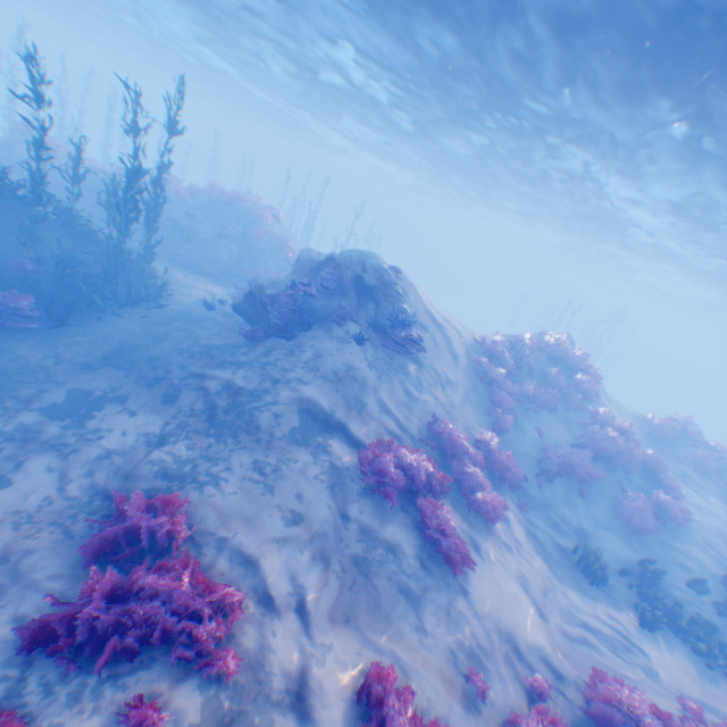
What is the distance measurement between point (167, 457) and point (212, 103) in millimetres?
61721

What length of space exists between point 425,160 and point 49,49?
298 feet

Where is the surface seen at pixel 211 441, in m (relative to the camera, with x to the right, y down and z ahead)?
(-3.41, 1.75, 8.18)

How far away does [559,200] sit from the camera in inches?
1067

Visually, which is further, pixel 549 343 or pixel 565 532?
pixel 549 343

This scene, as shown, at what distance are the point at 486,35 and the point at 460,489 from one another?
14.8m

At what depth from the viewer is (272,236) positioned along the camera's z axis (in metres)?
22.4

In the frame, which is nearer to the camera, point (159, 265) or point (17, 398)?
point (17, 398)

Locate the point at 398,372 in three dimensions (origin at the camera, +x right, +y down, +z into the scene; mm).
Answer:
(1086, 267, 11391)

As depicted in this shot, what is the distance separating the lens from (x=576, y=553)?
37.1ft

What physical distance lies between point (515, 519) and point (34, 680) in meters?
10.8

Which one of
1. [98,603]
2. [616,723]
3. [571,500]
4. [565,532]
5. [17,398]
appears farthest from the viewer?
[571,500]

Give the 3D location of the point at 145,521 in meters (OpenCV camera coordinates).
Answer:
(-3.53, 2.57, 5.90)

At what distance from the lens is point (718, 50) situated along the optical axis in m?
9.14

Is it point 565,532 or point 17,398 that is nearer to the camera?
point 17,398

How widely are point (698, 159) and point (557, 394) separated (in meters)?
10.6

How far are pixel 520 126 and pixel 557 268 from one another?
62.1 metres

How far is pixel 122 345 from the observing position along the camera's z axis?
10.5 meters

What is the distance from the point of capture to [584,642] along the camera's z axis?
8.31 metres

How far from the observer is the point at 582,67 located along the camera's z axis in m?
11.9

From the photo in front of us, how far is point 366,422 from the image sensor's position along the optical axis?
31.8ft

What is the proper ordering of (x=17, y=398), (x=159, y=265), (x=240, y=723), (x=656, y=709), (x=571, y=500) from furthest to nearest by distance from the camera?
(x=159, y=265)
(x=571, y=500)
(x=17, y=398)
(x=656, y=709)
(x=240, y=723)

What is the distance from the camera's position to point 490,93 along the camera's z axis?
16.0 meters
